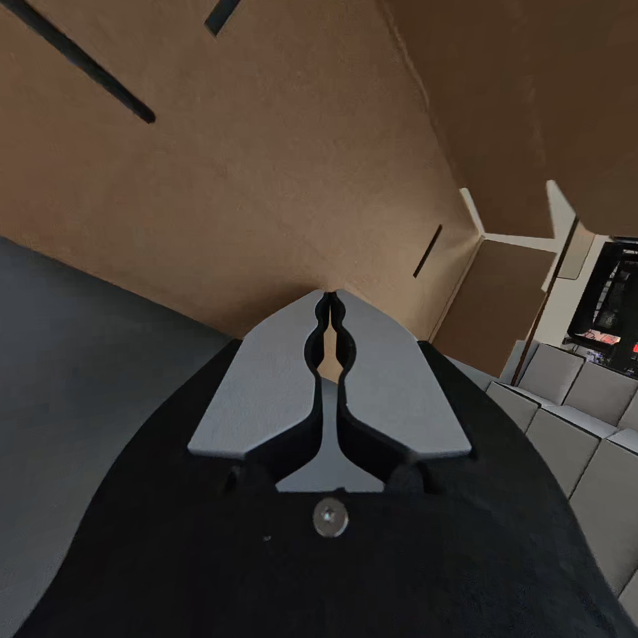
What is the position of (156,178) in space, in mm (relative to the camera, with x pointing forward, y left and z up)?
(94, 50, 44)

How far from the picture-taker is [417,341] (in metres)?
0.10

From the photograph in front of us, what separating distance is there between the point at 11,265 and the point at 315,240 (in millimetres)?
102

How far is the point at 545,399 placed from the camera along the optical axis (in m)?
0.38

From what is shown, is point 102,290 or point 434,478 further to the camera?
point 102,290

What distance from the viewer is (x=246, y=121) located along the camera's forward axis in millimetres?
103

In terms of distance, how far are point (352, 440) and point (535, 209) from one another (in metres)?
0.18

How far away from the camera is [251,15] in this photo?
0.09m

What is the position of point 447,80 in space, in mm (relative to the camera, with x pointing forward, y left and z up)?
(131, -60, 110)

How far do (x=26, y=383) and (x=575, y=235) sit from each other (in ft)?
1.66

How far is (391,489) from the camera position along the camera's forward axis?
0.06 metres

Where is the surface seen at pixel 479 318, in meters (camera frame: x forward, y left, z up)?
(0.216, -0.121, 0.001)

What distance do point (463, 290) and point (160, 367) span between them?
211mm

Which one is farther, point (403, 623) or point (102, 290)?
point (102, 290)

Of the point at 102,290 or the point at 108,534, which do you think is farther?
the point at 102,290

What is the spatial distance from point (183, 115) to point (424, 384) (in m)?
0.11

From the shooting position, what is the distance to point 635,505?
0.784 feet

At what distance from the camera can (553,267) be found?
347mm

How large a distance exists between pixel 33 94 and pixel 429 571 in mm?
130

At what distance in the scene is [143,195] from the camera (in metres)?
0.09

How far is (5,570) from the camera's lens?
4.64 inches

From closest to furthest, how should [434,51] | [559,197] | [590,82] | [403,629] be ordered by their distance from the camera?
[403,629], [590,82], [434,51], [559,197]

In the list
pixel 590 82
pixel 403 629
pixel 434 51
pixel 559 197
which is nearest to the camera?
pixel 403 629
